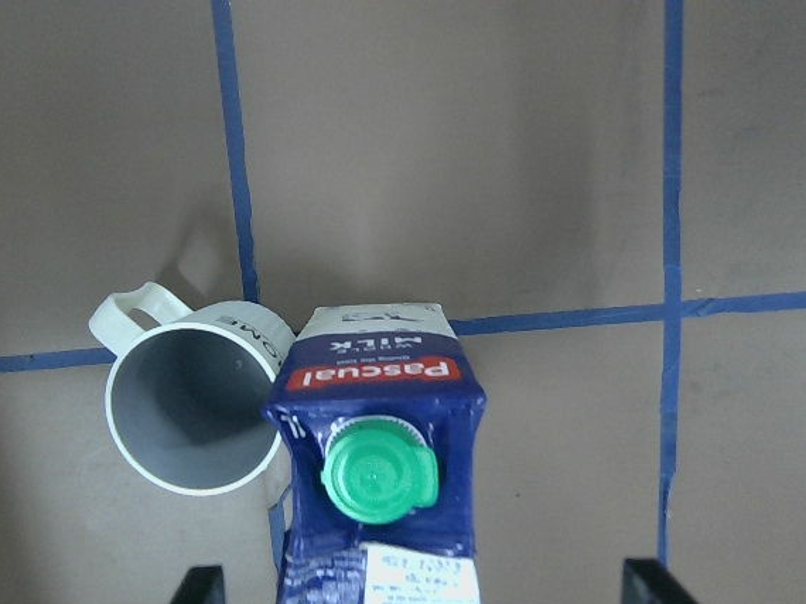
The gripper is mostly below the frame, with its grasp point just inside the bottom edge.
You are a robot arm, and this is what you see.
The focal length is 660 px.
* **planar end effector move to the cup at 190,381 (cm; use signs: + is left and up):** (+12.0, +0.7)
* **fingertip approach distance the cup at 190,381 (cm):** 23.2
